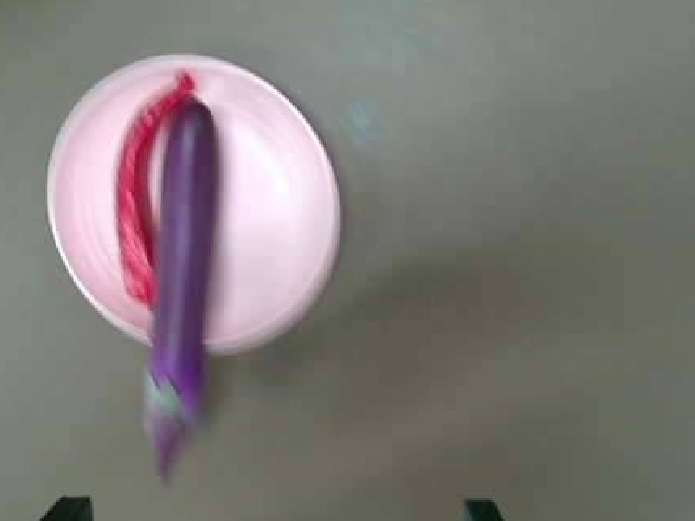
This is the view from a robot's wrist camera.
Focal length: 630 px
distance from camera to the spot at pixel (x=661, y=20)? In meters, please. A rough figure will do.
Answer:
0.41 meters
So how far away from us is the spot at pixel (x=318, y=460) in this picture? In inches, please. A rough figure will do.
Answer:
19 inches
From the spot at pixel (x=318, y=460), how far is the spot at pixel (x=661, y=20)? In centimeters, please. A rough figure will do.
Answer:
39 centimeters
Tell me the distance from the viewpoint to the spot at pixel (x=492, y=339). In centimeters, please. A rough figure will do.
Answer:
45 centimeters
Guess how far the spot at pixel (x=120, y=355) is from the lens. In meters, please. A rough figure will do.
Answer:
0.47 meters
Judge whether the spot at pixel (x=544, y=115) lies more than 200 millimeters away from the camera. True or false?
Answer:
true
